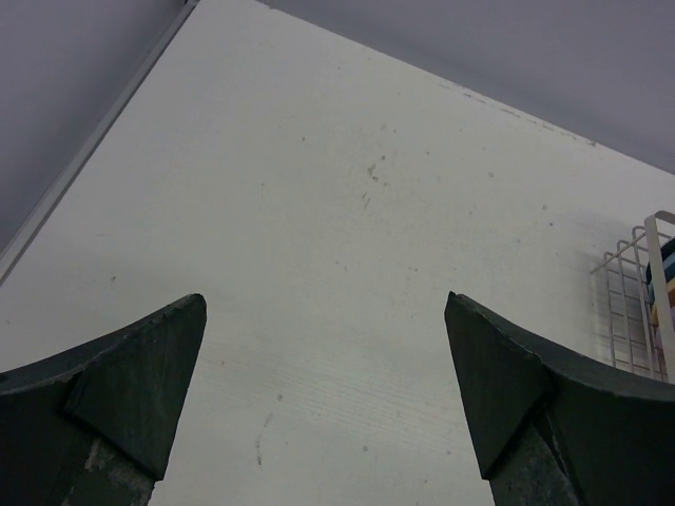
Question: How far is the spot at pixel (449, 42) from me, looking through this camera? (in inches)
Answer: 24.7 in

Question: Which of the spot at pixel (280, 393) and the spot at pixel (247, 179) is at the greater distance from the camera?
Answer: the spot at pixel (247, 179)

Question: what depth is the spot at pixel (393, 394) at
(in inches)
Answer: 16.2 in

